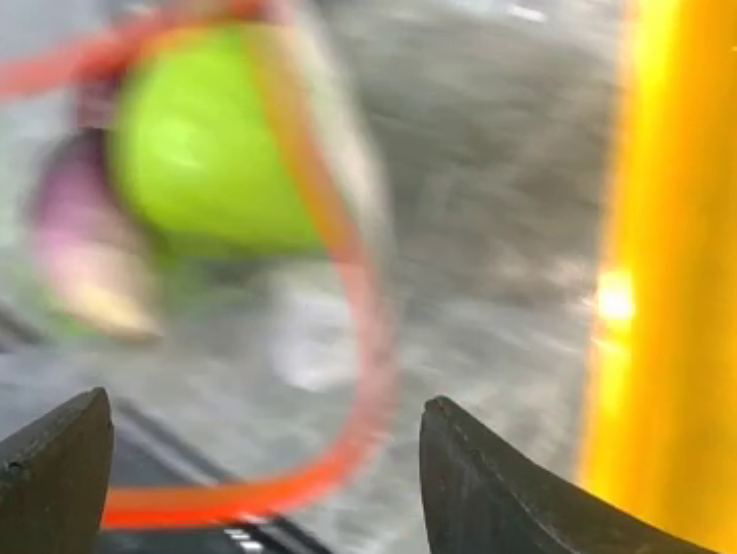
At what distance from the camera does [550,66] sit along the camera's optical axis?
29.6 cm

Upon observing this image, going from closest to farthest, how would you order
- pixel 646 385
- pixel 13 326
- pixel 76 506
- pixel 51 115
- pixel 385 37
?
pixel 76 506
pixel 646 385
pixel 385 37
pixel 51 115
pixel 13 326

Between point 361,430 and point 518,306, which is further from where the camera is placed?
point 361,430

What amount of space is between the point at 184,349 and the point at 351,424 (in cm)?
10.3

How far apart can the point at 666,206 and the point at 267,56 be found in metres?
0.123

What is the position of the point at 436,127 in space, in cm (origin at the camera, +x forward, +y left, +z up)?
(32.1, -2.6, 5.8)

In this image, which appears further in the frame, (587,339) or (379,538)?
(379,538)

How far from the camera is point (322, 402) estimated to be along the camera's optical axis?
37.2cm

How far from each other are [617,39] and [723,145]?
0.050 meters

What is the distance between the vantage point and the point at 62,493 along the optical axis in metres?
0.114

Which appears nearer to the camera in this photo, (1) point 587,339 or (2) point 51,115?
(1) point 587,339

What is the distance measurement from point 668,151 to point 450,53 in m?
0.113

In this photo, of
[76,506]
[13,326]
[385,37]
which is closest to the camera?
[76,506]

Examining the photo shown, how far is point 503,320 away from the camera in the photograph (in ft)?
1.053

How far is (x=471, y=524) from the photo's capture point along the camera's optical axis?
0.105 meters

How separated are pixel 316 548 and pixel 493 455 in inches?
11.90

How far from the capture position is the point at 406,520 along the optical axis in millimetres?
360

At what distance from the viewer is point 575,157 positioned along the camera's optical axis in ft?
0.974

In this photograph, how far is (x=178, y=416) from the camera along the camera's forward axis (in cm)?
42.1

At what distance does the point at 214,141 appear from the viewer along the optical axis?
0.764ft

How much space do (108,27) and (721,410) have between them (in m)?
0.325

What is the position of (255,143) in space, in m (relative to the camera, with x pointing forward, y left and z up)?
(0.233, 0.033, 0.039)

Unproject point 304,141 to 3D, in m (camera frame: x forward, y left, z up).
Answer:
(0.236, 0.019, 0.040)
